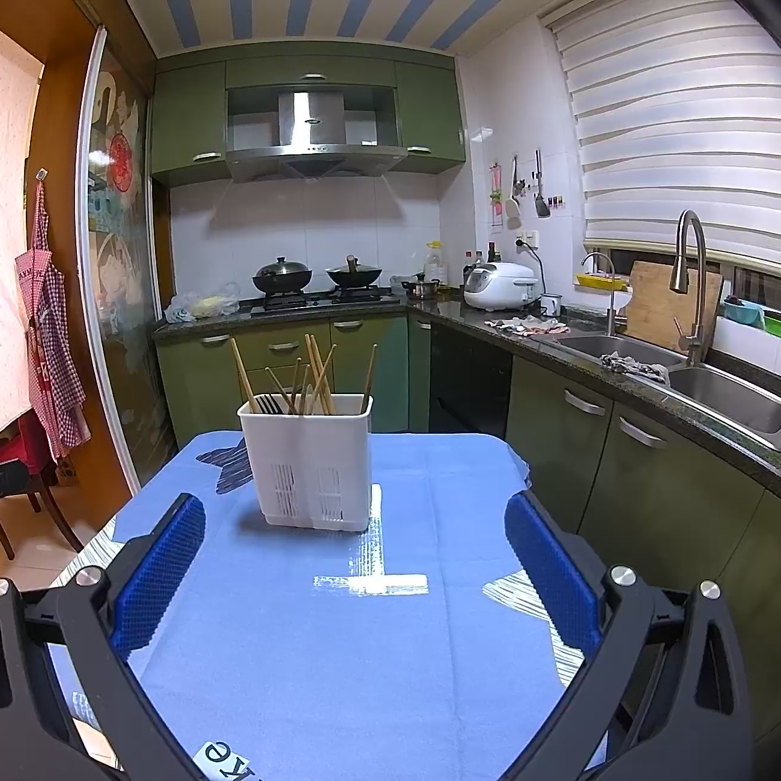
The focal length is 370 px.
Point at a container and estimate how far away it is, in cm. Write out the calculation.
Pixel: (311, 462)
Endpoints: (249, 460), (370, 463)
Apparent size = √((370 − 249)² + (463 − 460)²) = 121 px
Actual size ≈ 13.7 cm
Depth = focal length × actual size / apparent size = 370 × 13.7 / 121 = 41.9 cm
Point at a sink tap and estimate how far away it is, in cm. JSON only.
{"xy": [611, 315], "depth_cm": 101.3}
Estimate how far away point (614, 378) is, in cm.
65.1
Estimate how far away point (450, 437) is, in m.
0.636
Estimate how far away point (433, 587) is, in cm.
33.6
